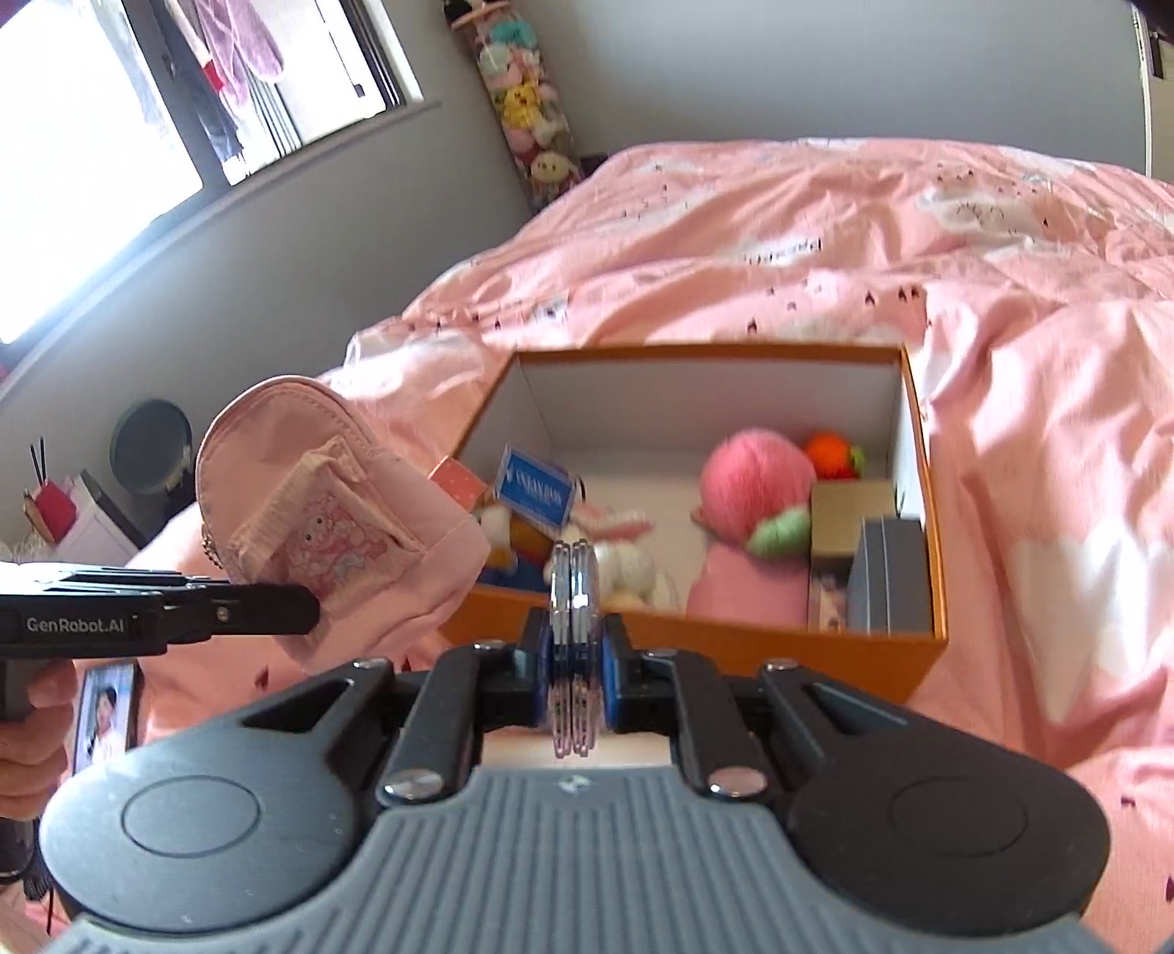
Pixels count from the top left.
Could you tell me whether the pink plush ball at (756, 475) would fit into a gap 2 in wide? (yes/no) No
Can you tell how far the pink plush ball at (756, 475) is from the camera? The depth is 34.3 cm.
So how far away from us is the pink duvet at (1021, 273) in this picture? It's 48.4 cm away.
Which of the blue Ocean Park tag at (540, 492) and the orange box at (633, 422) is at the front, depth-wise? The blue Ocean Park tag is nearer.
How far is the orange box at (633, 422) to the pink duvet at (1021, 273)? Estimated: 56.4 cm.
